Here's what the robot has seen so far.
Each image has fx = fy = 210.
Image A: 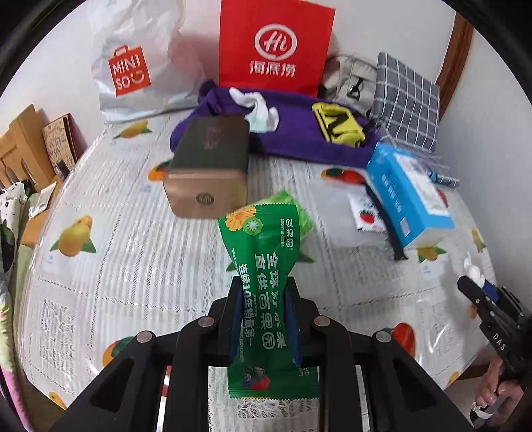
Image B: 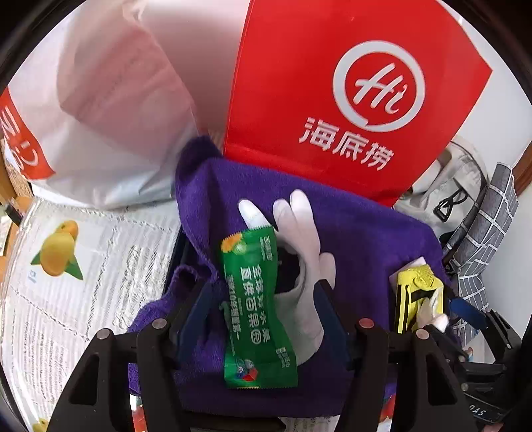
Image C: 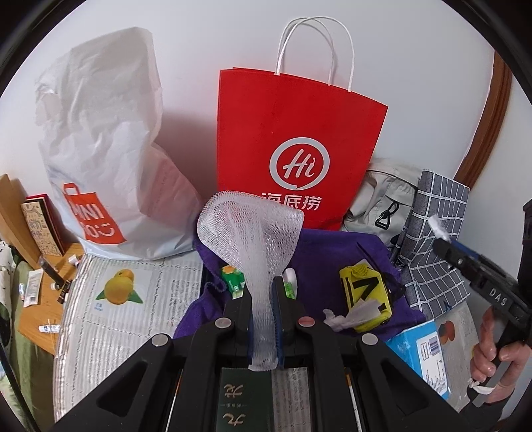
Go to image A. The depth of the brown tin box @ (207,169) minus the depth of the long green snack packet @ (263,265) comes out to 2.4 inches.
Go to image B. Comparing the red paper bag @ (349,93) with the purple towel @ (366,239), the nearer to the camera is the red paper bag.
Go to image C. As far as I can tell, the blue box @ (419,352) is 7.5 inches from the camera.
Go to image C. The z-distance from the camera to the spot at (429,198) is 10.6 inches.
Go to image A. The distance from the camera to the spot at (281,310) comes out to 4.1 inches.
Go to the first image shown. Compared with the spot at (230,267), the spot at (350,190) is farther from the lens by 3.1 inches.
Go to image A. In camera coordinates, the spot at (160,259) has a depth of 7.3 inches.
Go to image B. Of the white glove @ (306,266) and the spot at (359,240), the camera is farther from the spot at (359,240).
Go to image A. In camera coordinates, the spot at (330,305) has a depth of 7.1 inches.
